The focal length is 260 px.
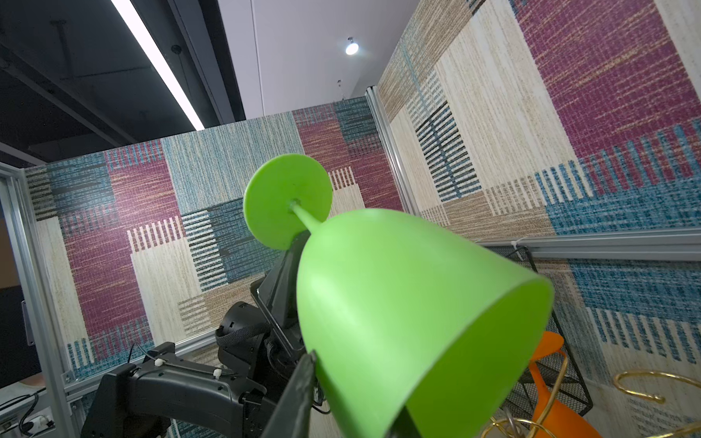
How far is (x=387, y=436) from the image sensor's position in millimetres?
62

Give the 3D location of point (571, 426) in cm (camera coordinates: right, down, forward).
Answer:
(22.4, 19.8, 27.7)

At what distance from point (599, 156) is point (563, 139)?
55mm

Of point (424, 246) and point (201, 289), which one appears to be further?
point (201, 289)

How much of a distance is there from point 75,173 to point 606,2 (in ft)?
3.636

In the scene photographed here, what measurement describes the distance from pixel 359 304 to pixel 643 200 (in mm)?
508

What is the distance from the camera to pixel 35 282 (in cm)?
60.0

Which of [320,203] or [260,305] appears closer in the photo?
[320,203]

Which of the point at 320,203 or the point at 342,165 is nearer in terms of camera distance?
the point at 320,203

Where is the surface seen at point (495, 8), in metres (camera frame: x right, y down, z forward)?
(0.251, -0.342, 0.465)

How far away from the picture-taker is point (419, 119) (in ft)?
2.457

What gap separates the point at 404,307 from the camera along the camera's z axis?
70 millimetres

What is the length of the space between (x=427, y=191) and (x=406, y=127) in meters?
0.195

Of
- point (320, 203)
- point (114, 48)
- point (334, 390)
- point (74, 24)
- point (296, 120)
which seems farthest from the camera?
point (114, 48)

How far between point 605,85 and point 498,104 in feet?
0.541

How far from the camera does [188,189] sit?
73.9 cm

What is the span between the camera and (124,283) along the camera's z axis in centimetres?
67.1

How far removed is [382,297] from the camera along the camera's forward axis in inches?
2.94

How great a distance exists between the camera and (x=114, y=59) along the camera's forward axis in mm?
2473

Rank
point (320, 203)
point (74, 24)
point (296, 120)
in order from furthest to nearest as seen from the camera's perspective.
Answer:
1. point (74, 24)
2. point (296, 120)
3. point (320, 203)

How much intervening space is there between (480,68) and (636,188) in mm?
315

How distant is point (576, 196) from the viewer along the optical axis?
0.455m

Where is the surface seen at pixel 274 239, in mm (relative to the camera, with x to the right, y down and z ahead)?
(-62, 15, 212)
